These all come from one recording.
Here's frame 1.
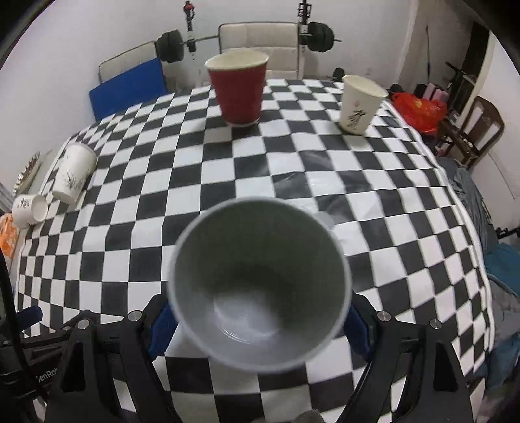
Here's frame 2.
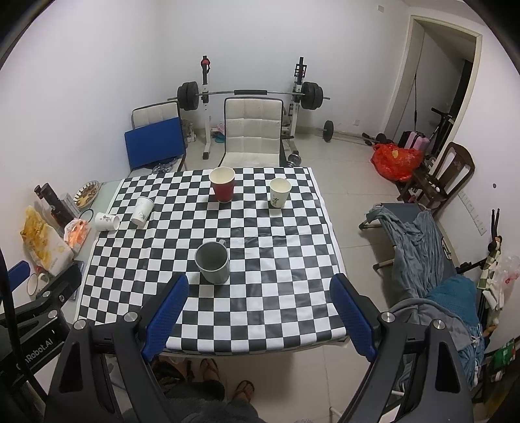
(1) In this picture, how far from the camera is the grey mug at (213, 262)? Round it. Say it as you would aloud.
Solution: Fifty-four centimetres
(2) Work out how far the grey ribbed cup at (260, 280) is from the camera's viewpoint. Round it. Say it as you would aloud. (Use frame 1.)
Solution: Fifteen centimetres
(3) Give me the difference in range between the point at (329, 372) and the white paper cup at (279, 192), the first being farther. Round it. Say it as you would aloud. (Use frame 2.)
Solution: Twenty-six centimetres
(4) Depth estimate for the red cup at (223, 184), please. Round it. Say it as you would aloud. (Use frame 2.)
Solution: Sixty-five centimetres
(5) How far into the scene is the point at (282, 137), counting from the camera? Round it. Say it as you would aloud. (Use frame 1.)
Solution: Twenty-nine centimetres
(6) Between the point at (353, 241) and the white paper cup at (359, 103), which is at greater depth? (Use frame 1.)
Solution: The white paper cup at (359, 103)
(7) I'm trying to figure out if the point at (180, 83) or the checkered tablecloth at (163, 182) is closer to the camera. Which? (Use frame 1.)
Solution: The checkered tablecloth at (163, 182)
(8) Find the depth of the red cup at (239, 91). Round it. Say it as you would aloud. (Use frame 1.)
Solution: Twenty-four centimetres
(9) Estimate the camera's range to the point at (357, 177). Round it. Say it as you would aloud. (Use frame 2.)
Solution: Two hundred nine centimetres
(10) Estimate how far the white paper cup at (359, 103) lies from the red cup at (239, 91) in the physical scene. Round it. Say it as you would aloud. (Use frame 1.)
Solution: Eighteen centimetres
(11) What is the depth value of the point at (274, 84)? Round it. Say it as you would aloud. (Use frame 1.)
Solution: Thirty-nine centimetres
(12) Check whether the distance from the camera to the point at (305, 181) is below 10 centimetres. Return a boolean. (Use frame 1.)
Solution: False
